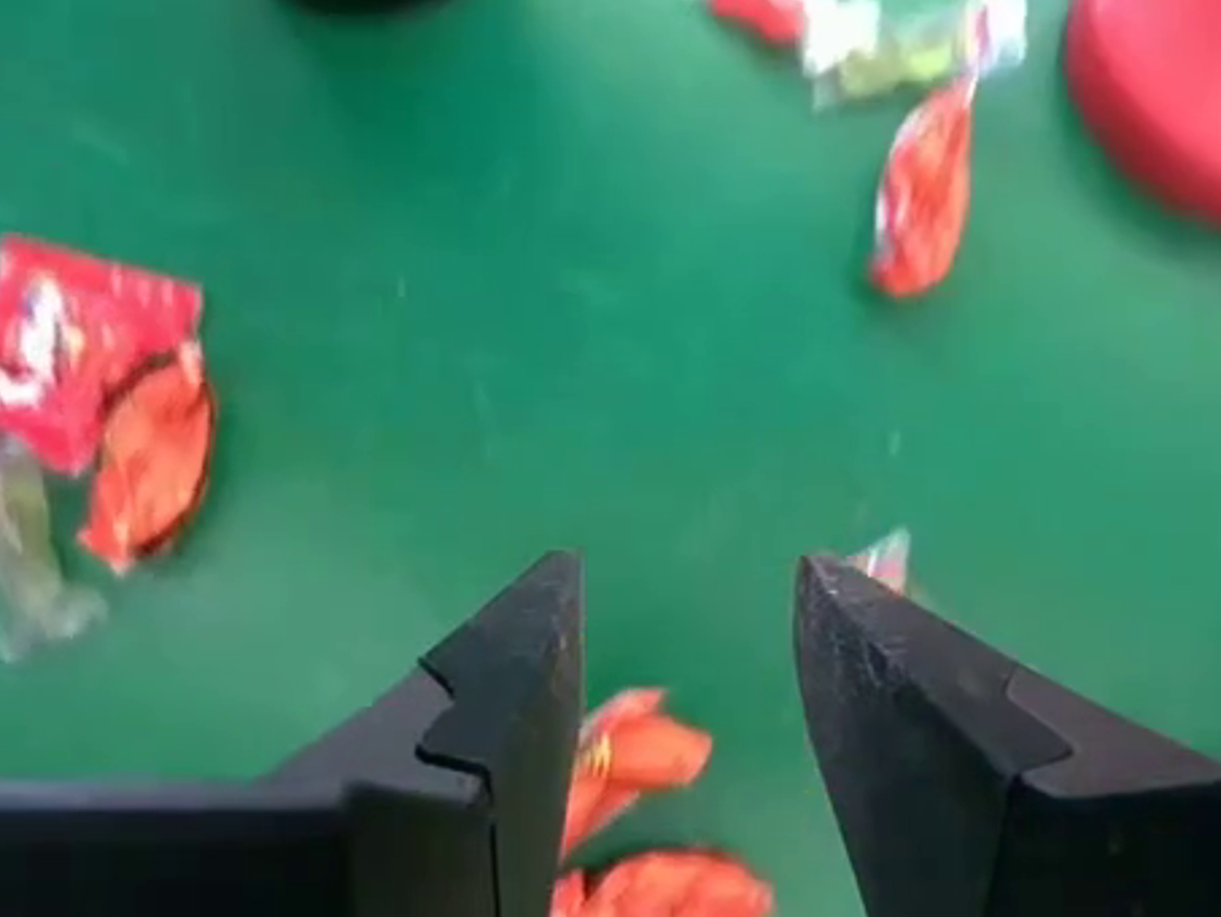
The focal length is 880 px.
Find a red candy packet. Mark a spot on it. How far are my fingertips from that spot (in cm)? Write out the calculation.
Where the fingertips would meet: pixel (713, 604), depth ≈ 10.9 cm
Red candy packet: pixel (928, 176), depth ≈ 30.6 cm
Ahead = object depth - fingertip depth = 30.6 - 10.9 = 19.7 cm
Right of the fingertips ≈ 9.5 cm
Down from the fingertips ≈ -11.6 cm
Total distance = √(ahead² + right² + down²) = √(19.7² + 9.5² + (-11.6)²) = 24.8 cm
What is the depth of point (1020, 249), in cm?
32.3
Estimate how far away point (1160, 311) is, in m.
0.316
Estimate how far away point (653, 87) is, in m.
0.340
